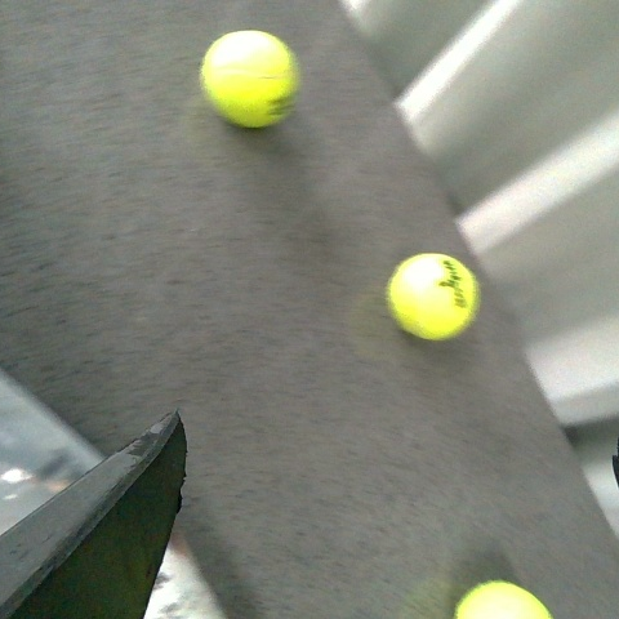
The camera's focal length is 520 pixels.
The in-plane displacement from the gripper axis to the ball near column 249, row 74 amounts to 8 centimetres left and 4 centimetres up.
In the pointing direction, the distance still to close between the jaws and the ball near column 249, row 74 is 31 centimetres.
